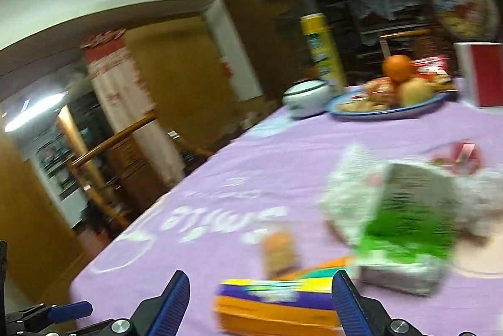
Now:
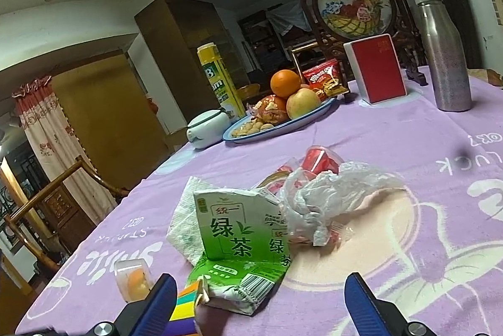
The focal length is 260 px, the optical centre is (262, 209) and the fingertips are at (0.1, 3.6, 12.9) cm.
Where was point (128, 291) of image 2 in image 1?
[267, 256]
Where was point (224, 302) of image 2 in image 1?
[396, 281]
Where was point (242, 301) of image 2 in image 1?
[423, 281]
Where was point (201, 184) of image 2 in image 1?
[367, 154]
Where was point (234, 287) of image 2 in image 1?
[417, 266]
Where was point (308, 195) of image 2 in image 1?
[477, 186]
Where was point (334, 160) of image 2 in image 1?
[478, 157]
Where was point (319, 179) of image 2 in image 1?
[484, 173]
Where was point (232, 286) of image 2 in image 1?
[414, 265]
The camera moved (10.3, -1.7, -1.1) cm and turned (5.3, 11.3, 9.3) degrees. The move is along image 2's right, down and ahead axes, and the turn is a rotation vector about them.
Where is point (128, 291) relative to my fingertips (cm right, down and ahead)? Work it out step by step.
In image 1: (267, 256)
Lens distortion: too large to triangulate
Depth by eye ~ 22.4 cm
Right of the camera ~ -13.3 cm
Down from the camera ~ 8.1 cm
Offset = (right, down, depth) - fingertips = (-13.3, 8.1, 22.4) - (0.1, 3.6, 12.9) = (-13.4, 4.5, 9.5) cm
Would closing now pinch that exact spot? no
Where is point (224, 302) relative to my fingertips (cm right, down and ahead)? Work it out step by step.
In image 1: (396, 281)
Lens distortion: too large to triangulate
Depth by eye ~ 18.4 cm
Right of the camera ~ -2.9 cm
Down from the camera ~ 7.0 cm
Offset = (right, down, depth) - fingertips = (-2.9, 7.0, 18.4) - (0.1, 3.6, 12.9) = (-3.0, 3.4, 5.5) cm
Would closing now pinch that exact spot? no
